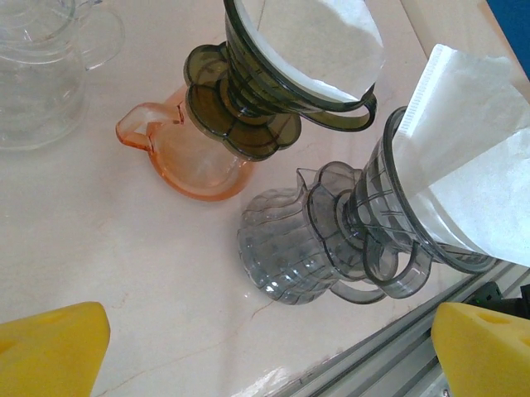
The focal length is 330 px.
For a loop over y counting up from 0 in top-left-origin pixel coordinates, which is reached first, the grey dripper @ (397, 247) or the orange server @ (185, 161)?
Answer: The orange server
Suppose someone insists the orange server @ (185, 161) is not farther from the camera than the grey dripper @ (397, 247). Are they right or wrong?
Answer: Wrong
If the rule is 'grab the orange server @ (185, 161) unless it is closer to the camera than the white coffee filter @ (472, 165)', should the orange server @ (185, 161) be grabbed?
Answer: Yes
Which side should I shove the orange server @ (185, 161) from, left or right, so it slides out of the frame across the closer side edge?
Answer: Right
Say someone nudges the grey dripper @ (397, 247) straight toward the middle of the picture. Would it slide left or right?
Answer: Left
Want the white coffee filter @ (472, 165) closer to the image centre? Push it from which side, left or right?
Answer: Right
